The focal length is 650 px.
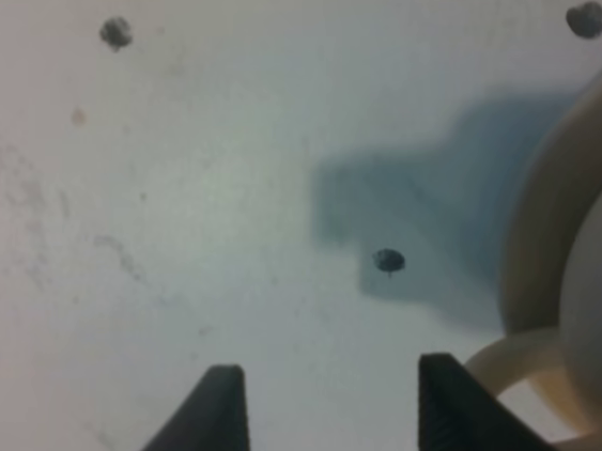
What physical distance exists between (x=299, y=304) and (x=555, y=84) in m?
0.082

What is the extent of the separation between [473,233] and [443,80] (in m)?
0.037

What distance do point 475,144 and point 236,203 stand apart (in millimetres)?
61

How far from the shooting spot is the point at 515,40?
0.478 feet

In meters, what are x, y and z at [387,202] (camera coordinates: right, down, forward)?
(0.021, -0.006, 0.161)

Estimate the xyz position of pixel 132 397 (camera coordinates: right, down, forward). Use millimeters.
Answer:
(-49, 50, 192)

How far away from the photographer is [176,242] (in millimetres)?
175

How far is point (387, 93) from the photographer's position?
0.506 ft

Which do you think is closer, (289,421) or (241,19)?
(241,19)

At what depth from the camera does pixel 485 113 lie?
0.151 metres

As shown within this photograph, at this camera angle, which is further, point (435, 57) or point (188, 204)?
point (188, 204)

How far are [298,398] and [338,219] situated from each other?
5.3 cm

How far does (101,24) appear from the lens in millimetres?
163

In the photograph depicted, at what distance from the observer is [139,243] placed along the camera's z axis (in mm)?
178

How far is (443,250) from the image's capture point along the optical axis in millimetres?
162

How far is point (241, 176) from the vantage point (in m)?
0.167

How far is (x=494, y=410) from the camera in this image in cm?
9.4

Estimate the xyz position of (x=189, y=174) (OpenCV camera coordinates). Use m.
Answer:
(-0.029, -0.013, 0.170)

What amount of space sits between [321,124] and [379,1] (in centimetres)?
3.1

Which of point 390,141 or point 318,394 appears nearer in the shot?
point 390,141
